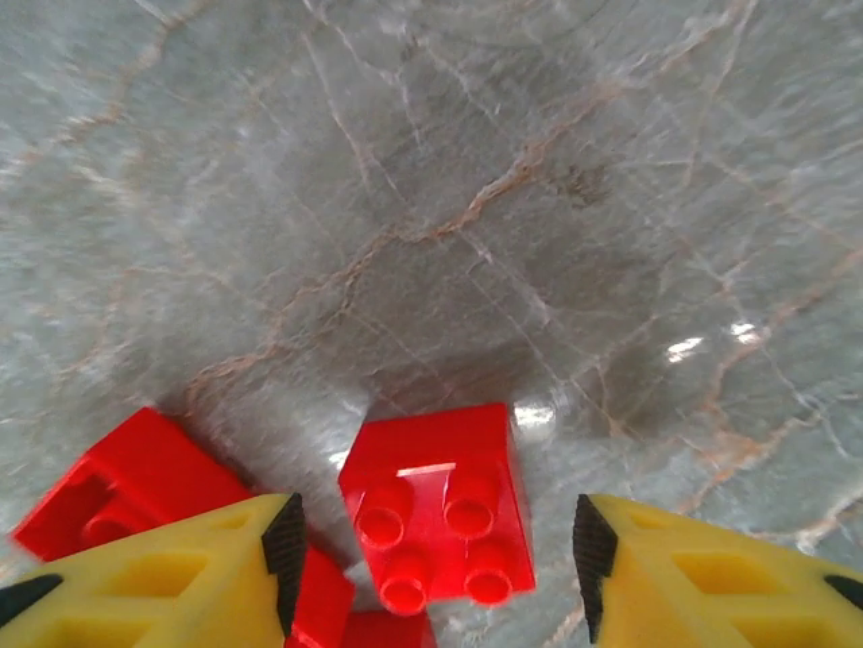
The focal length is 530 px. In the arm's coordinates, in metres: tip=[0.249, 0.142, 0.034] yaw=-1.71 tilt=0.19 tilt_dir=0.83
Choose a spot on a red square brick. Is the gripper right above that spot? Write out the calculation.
Red square brick: at (438, 520)
Spot straight below the gripper: (439, 518)
Error right in the picture ≈ -0.001 m
Error up in the picture ≈ -0.003 m
Picture right, in the arm's axes = (cos(yaw), sin(yaw)) = (cos(-1.71), sin(-1.71)) = (-0.139, -0.990)
Picture up, in the arm's axes = (-sin(yaw), cos(yaw)) = (0.990, -0.139)
Move = error right × picture right + error up × picture up = -0.001 × (-0.139, -0.990) + (-0.003) × (0.990, -0.139) = (-0.003, 0.001) m
Target = tip + move = (0.249, 0.142) + (-0.003, 0.001) = (0.246, 0.143) m
Length of the move = √((-0.003)² + 0.001²) = 0.003 m
Lined up (within 0.02 m)? 0.003 < 0.02, so yes
